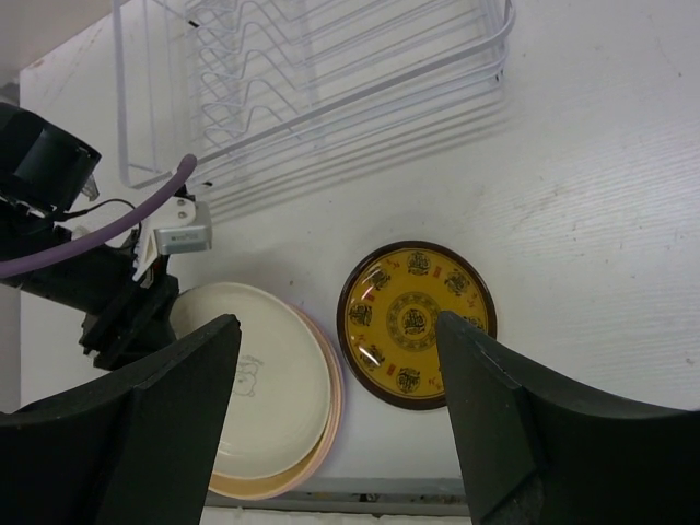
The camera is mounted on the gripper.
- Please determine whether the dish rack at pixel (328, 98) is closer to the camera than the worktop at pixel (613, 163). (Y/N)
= N.
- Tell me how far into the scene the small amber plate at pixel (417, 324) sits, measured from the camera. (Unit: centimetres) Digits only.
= 39.7
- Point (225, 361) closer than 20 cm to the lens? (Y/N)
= Y.
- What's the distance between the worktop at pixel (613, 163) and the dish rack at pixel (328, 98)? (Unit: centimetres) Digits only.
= 29.4
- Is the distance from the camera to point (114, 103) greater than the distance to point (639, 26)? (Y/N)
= Y.
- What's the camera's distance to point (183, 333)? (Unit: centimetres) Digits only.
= 44.5
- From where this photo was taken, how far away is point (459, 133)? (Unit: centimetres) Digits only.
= 41.6
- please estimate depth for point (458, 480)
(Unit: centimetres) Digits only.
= 38.4
